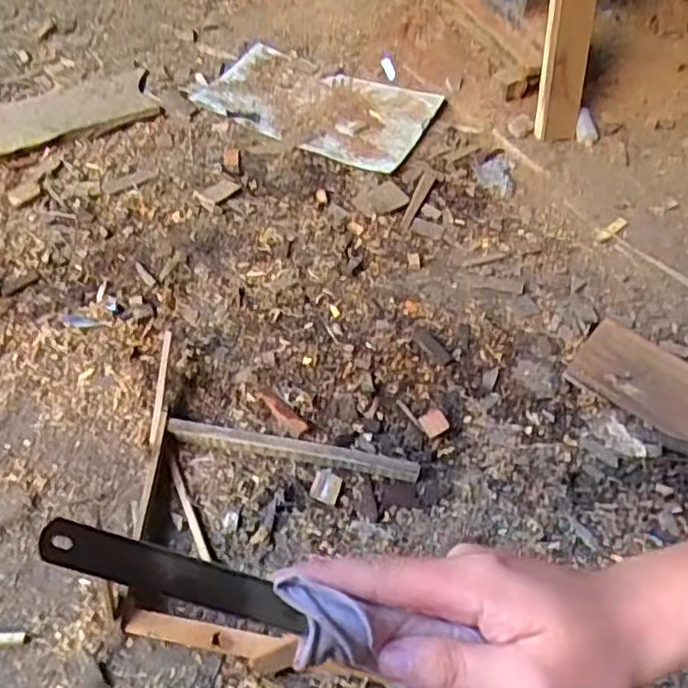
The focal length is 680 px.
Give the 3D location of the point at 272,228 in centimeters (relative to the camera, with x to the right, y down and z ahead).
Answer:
(-15.0, -24.2, 141.7)

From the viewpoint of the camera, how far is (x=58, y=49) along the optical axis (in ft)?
5.925

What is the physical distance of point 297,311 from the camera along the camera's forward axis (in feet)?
4.205

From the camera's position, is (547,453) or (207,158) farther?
(207,158)

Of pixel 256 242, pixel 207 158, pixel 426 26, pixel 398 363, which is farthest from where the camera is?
pixel 426 26

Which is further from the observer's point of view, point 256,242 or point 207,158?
point 207,158

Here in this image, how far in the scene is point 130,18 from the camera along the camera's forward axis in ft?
6.419

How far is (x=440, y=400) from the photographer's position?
45.85 inches

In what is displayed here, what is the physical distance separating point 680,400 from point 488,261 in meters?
0.448

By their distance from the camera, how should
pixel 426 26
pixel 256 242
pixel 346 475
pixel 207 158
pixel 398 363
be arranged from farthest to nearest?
pixel 426 26
pixel 207 158
pixel 256 242
pixel 398 363
pixel 346 475

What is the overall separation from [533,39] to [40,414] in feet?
4.644

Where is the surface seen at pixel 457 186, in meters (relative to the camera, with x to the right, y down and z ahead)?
(0.260, -0.361, 1.553)

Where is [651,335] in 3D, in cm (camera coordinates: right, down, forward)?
(56.7, -1.6, 124.7)

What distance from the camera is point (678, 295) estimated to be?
1308mm

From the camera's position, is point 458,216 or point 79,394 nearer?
point 79,394

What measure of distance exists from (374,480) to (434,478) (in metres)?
0.095

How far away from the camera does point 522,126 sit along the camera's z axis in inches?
63.74

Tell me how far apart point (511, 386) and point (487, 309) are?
7.22 inches

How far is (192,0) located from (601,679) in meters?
2.249

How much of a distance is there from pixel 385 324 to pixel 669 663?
98.9 cm

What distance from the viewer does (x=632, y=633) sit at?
0.948 feet

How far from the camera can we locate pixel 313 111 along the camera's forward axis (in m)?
1.700

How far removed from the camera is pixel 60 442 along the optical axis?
3.498ft
